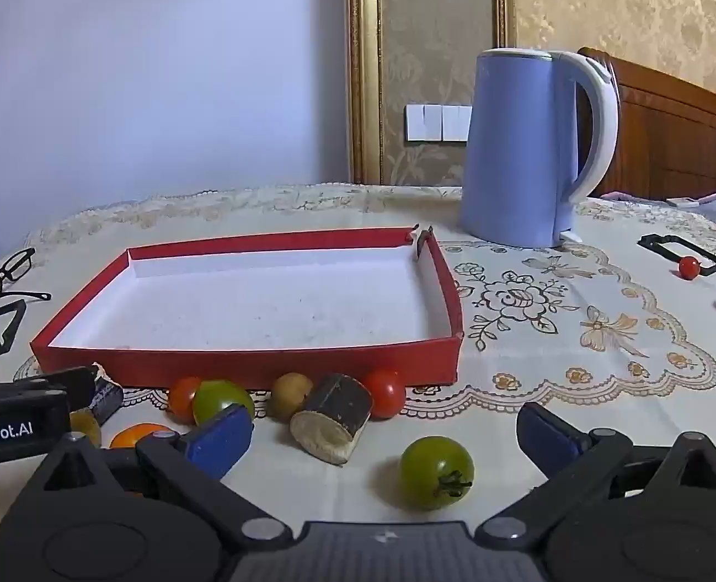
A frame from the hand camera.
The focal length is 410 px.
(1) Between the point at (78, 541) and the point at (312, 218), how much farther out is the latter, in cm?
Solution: 50.2
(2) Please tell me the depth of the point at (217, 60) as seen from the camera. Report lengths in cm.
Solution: 85.9
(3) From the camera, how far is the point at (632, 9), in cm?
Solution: 80.8
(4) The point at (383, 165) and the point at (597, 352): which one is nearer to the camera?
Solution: point at (597, 352)
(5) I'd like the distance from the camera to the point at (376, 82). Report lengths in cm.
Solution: 83.6
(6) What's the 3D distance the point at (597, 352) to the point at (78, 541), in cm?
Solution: 30.3
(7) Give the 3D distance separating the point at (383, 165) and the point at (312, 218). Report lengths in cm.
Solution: 45.5
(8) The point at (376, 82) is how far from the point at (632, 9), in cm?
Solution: 85.9
